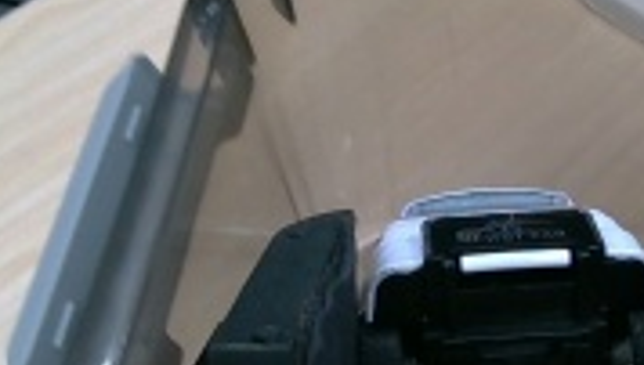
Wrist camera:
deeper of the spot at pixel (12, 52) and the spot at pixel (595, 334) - The spot at pixel (12, 52)
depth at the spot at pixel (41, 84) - 35.7 centimeters
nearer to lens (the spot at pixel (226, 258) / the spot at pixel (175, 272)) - The spot at pixel (175, 272)
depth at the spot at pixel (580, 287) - 9.5 centimeters
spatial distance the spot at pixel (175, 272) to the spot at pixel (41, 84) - 22.0 centimeters
